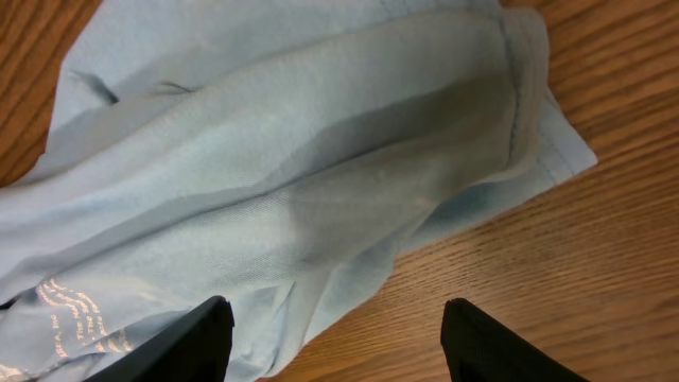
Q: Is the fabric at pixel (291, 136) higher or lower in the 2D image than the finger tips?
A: The fabric at pixel (291, 136) is higher in the 2D image.
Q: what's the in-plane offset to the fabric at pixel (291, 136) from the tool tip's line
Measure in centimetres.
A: Slide 1.9 centimeters to the left and 3.2 centimeters up.
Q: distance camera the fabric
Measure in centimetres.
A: Its depth is about 14.3 centimeters.
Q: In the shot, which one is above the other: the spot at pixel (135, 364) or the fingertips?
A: In the shot, the fingertips are above the spot at pixel (135, 364).
